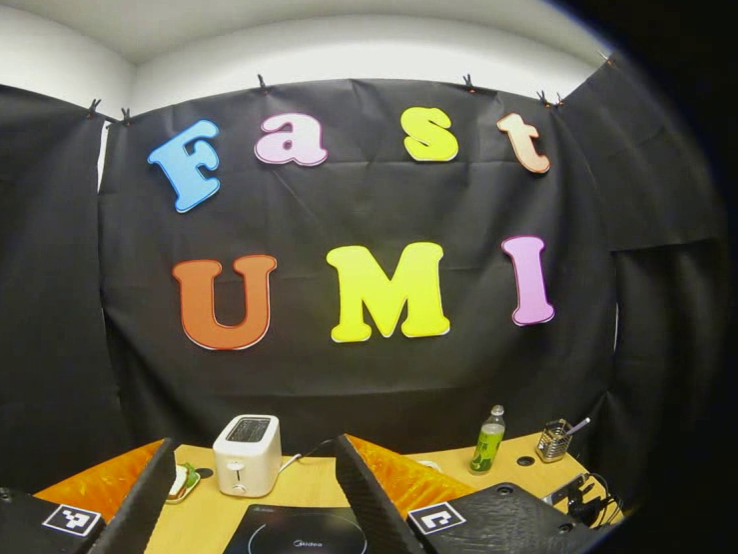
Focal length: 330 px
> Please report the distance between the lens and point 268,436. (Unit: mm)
584 millimetres
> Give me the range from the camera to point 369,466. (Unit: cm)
11.2 centimetres
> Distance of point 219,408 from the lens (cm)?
79.2 centimetres
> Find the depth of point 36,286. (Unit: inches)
19.2 inches
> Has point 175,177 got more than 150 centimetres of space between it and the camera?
No
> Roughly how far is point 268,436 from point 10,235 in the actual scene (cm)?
88.0 centimetres
